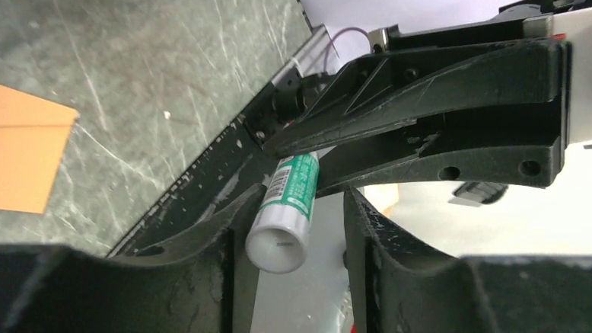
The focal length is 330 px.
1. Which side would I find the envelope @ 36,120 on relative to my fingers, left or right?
Pretty sure it's left.
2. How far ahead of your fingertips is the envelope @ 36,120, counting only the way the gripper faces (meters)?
Still 0.143 meters.
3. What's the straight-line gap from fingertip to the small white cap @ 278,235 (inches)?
Around 1.8 inches to the small white cap @ 278,235.
